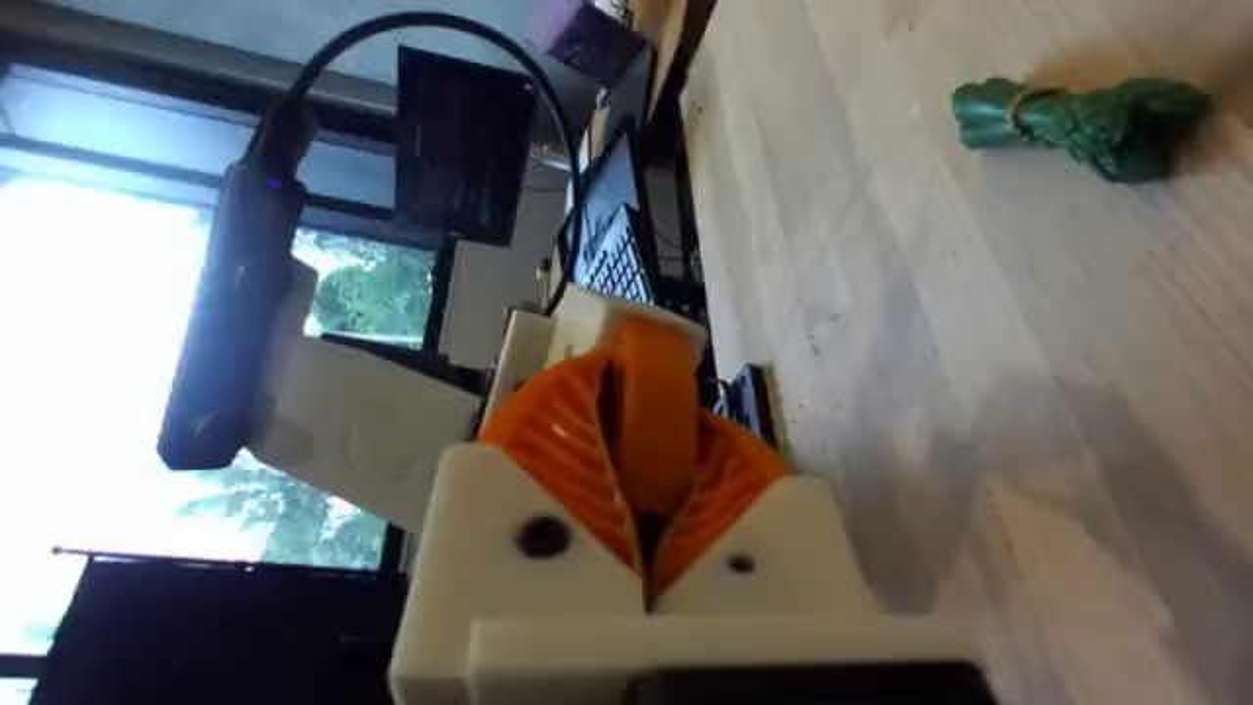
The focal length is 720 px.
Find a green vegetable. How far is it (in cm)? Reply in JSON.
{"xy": [1077, 118], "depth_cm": 22.6}
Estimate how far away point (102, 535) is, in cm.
269.8
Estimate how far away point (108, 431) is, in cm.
281.7
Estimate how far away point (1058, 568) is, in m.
0.24
